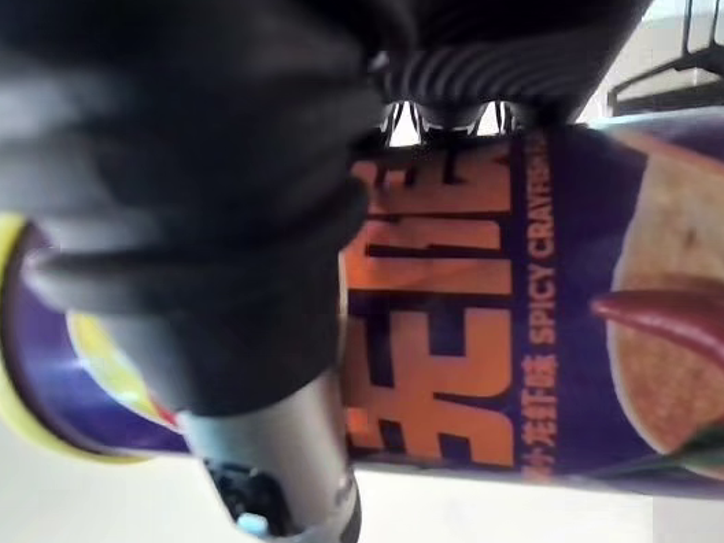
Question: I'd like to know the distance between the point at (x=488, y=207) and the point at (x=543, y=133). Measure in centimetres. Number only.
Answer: 1.9

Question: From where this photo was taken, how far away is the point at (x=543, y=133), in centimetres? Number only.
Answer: 8.1

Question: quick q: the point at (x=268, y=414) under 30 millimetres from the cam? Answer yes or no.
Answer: No

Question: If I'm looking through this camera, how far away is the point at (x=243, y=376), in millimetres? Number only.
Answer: 61

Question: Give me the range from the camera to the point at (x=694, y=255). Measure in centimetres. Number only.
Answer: 6.8

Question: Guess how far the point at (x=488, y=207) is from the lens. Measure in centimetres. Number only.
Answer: 7.8

